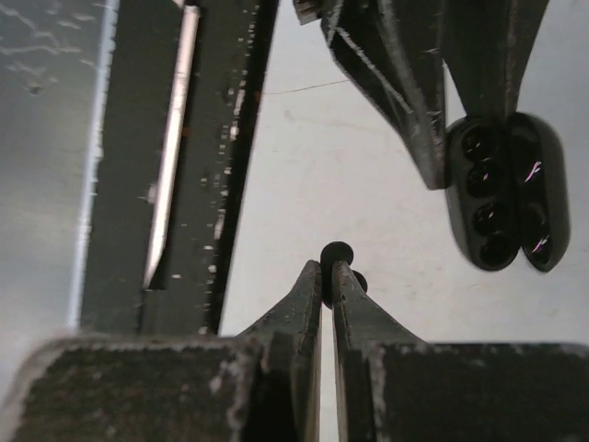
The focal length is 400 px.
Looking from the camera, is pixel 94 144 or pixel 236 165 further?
pixel 94 144

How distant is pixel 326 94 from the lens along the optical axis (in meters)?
0.295

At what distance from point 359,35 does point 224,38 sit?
7.64 inches

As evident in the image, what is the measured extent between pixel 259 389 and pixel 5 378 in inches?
18.37

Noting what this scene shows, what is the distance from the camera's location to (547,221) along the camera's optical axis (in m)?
0.142

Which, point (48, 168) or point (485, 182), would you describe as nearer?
point (485, 182)

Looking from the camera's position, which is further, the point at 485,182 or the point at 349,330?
the point at 485,182

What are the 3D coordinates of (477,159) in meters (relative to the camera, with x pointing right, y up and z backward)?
(0.072, 0.024, -0.150)

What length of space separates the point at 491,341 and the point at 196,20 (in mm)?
332

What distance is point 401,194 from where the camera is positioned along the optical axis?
0.286 meters

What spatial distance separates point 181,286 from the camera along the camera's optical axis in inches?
13.32

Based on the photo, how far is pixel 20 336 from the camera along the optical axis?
387mm

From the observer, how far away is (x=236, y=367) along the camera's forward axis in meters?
0.034

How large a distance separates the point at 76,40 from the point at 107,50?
0.030 m

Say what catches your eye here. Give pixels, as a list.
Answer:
- small black earbud [335,255]

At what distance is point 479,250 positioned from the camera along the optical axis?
16.1 cm

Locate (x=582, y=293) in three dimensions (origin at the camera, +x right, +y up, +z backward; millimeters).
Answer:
(201, -51, -257)

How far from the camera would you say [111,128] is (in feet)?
1.117
